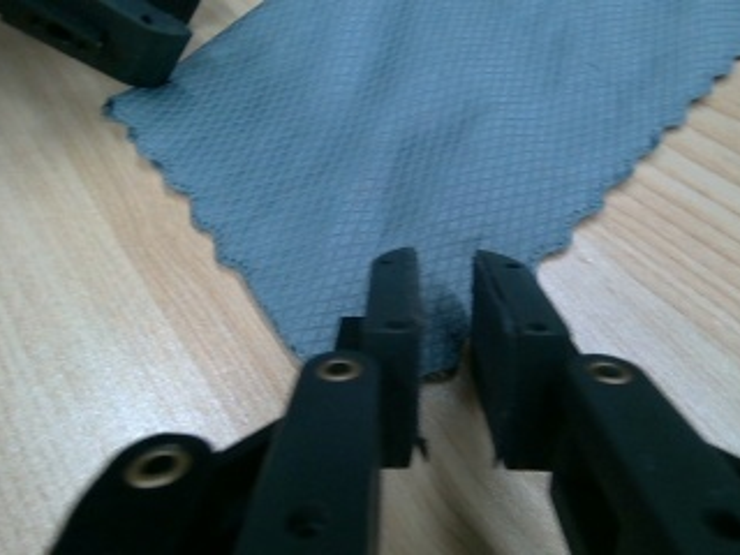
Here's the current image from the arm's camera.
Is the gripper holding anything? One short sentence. It doesn't appear to be holding anything; its jaws are open near a corner of the blue cloth, though whether they touch it isn't clear.
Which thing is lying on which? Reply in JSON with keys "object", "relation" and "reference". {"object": "blue cloth", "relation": "on", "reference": "wooden surface"}
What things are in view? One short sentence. A blue cloth, a light wooden surface, the black gripper jaws and part of another black object at the top left are in view.
Estimate depth: the cloth at (435, 128). Roughly is fine. Spell it out. fourteen centimetres
